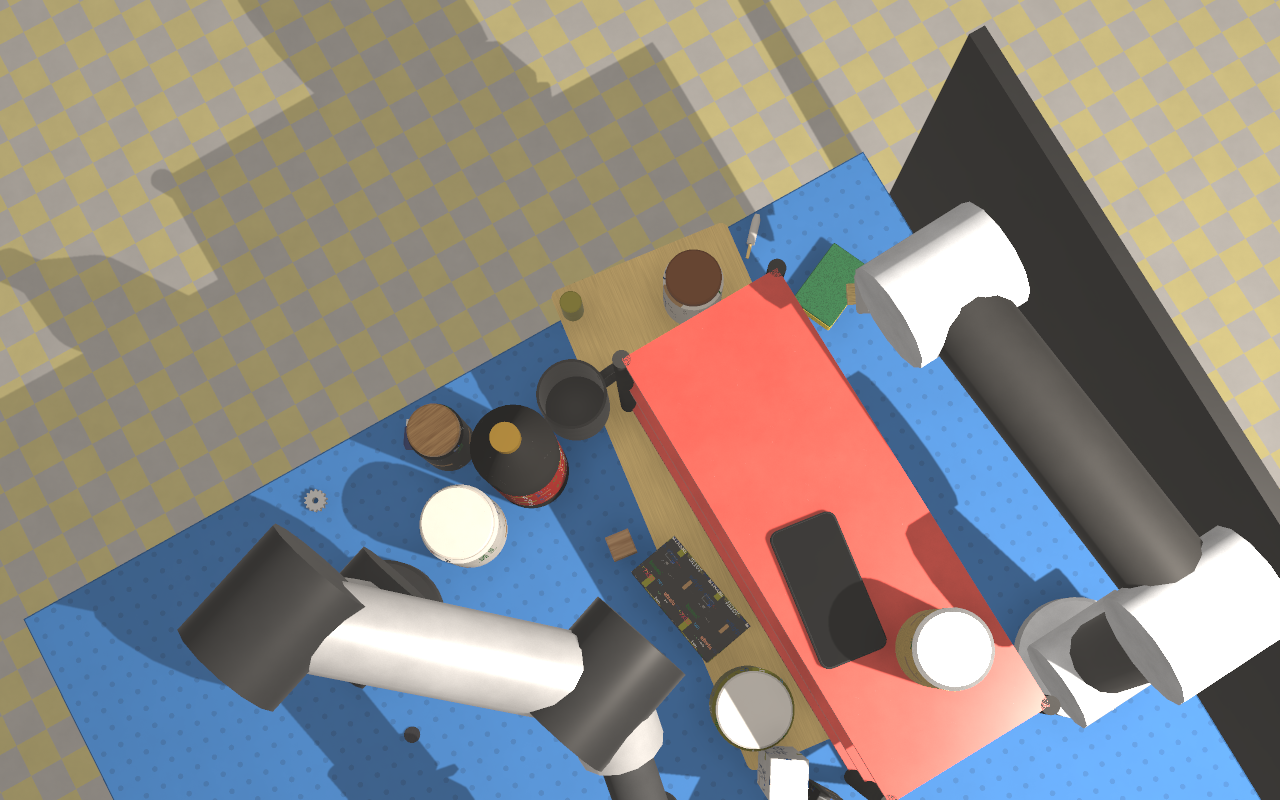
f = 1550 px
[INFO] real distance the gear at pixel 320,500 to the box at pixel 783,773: 2 ft
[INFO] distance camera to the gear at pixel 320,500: 6 ft
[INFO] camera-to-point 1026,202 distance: 6 ft
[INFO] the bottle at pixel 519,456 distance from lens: 5 ft
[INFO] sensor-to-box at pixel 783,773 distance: 5 ft
